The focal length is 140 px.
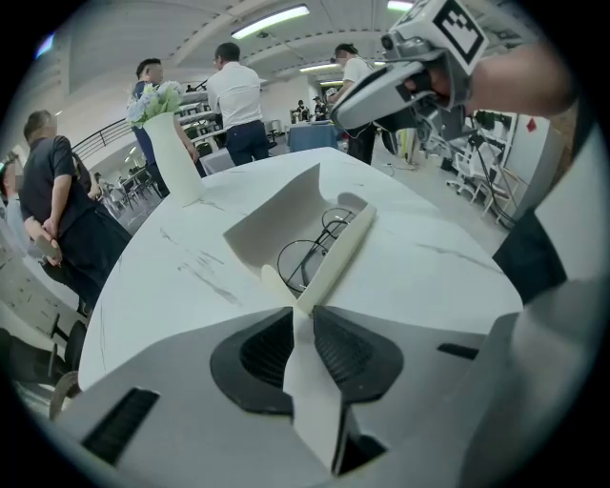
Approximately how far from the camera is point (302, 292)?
13.2cm

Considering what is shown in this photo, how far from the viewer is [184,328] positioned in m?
0.112

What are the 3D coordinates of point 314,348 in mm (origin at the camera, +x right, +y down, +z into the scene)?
(9, 86, 98)

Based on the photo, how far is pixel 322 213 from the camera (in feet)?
0.685

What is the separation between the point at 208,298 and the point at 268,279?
2.95 inches

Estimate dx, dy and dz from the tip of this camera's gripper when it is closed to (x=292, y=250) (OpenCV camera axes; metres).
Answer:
(-0.021, -0.042, 0.061)

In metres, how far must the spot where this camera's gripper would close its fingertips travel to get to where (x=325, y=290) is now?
0.024

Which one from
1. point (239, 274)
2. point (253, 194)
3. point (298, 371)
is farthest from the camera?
point (253, 194)

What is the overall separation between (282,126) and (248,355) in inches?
231.09

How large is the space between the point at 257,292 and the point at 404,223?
0.210 metres

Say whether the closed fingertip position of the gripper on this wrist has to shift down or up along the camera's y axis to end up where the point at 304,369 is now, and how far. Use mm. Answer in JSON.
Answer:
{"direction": "down", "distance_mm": 45}

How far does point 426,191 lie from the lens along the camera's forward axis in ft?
5.515

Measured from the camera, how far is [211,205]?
29.3cm

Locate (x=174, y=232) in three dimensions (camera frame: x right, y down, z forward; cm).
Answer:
(-26.9, -1.8, 24.3)

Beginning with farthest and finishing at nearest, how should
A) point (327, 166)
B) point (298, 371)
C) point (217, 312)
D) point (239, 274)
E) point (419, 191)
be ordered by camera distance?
point (419, 191) → point (327, 166) → point (239, 274) → point (217, 312) → point (298, 371)

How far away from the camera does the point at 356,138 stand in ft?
3.977

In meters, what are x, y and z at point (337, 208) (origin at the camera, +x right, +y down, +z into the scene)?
(0.053, -0.049, 0.212)

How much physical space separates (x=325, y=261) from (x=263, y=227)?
8.0cm

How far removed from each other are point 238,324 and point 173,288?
0.493 ft

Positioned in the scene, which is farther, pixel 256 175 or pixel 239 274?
pixel 256 175

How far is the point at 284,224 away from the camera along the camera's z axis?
180mm

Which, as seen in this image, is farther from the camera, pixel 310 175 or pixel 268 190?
pixel 268 190

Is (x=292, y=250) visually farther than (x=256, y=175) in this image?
No

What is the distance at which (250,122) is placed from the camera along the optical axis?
98.0 centimetres

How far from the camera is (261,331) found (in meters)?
0.075

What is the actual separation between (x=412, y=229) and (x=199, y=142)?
11.745 feet

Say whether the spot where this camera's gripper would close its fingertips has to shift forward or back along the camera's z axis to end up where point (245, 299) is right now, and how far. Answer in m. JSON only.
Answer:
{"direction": "forward", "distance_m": 0.024}
